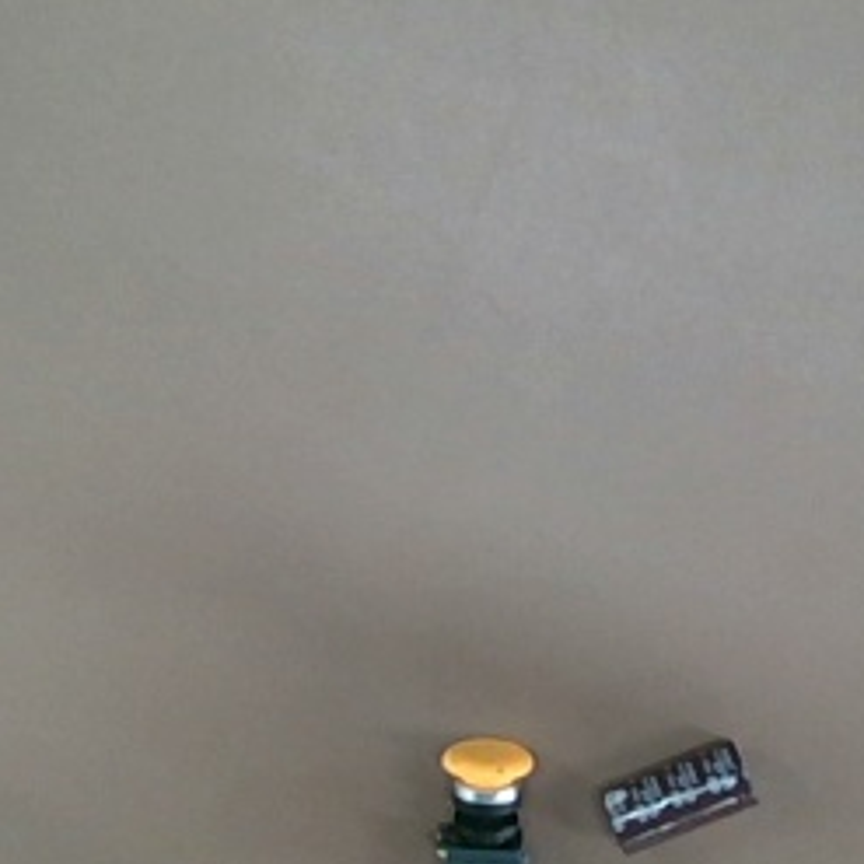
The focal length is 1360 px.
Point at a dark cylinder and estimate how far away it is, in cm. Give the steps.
Location: (673, 799)
Endpoints: (606, 822), (743, 768)
Apparent size = sqrt((743 - 606)**2 + (822 - 768)**2) = 147 px
True size ~ 6.2 cm
Depth = focal length * true size / apparent size = 1360 * 6.2 / 147 = 57.4 cm
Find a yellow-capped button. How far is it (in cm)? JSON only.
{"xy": [480, 841], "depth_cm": 57.9}
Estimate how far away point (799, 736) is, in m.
0.59
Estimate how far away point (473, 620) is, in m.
0.59
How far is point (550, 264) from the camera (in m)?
0.57
